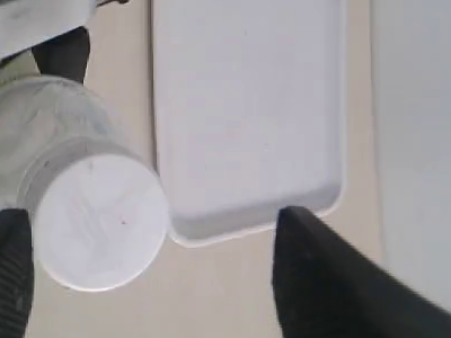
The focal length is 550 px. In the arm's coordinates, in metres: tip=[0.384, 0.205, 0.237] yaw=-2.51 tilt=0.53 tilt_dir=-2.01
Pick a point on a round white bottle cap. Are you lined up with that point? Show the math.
Round white bottle cap: pixel (99, 216)
Spot straight below the gripper: (96, 205)
Offset right in the image ≈ 0.000 m
Offset up in the image ≈ -0.003 m
Image right, in the arm's axes = (cos(yaw), sin(yaw)) = (cos(-2.51), sin(-2.51)) = (-0.807, -0.590)
Image up, in the arm's axes = (-sin(yaw), cos(yaw)) = (0.590, -0.807)
Move = offset right × image right + offset up × image up = 0.000 × (-0.807, -0.590) + (-0.003) × (0.590, -0.807) = (-0.002, 0.002) m
New position = tip + move = (0.384, 0.205) + (-0.002, 0.002) = (0.382, 0.207) m
Distance to move = √((-0.002)² + 0.002²) = 0.003 m
Lined up (within 0.02 m)? 0.003 < 0.02, so yes
